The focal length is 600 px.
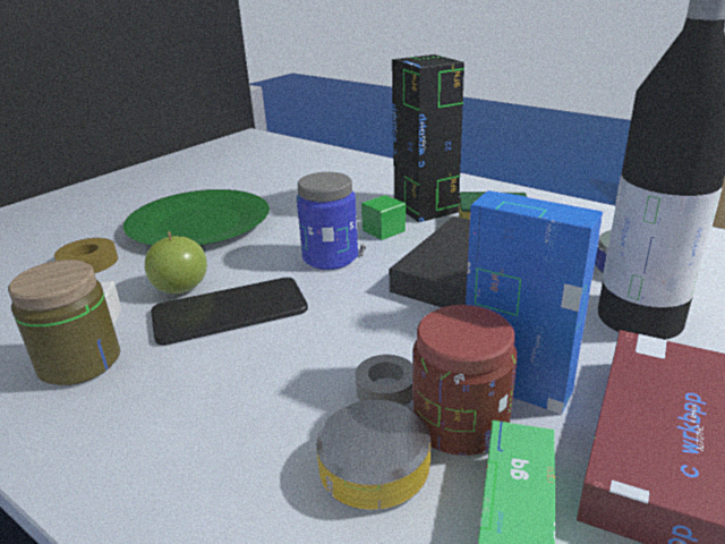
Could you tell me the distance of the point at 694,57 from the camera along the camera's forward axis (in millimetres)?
476

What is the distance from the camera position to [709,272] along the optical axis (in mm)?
698

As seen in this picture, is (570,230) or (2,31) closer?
(570,230)

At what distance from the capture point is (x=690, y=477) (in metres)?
0.39

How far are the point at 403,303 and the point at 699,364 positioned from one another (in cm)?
30.0

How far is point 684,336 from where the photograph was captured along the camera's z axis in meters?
0.59

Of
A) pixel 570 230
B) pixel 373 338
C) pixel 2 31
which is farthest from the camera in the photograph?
pixel 2 31

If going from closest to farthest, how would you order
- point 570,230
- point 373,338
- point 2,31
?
point 570,230, point 373,338, point 2,31

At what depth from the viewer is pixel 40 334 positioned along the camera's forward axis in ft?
1.76

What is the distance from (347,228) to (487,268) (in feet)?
0.90

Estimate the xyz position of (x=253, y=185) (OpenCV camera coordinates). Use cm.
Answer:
(-18.1, -14.4, 100.9)

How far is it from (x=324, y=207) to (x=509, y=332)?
0.32 metres

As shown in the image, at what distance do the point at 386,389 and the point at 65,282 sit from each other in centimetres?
29.6

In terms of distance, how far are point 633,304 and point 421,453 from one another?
286 millimetres

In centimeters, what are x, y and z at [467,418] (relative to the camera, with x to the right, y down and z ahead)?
(7.8, 10.9, 44.3)

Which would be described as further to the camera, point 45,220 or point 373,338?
point 45,220

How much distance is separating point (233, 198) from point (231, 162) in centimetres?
21.0

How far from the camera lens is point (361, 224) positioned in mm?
855

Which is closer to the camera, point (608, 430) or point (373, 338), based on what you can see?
point (608, 430)

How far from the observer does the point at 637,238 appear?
54.9 cm

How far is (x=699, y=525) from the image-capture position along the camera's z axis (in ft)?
1.20

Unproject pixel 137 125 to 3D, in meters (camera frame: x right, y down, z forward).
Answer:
(-0.403, -0.264, 1.103)

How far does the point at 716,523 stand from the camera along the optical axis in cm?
35.9
